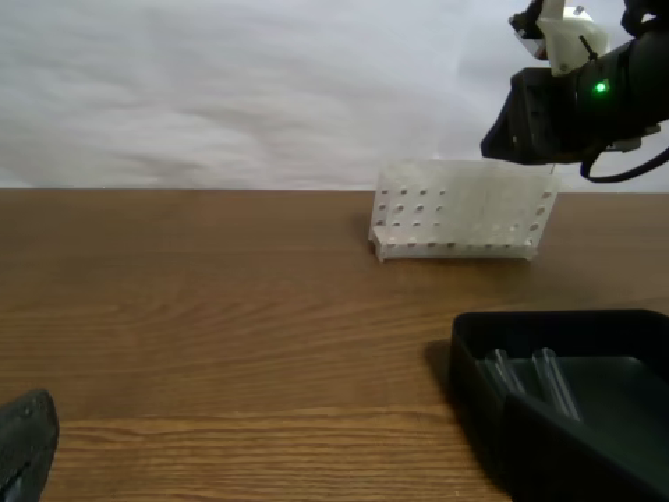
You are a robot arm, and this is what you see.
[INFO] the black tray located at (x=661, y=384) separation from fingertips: 0.392 m
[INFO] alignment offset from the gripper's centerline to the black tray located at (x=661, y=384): right: 0.285 m, down: 0.169 m
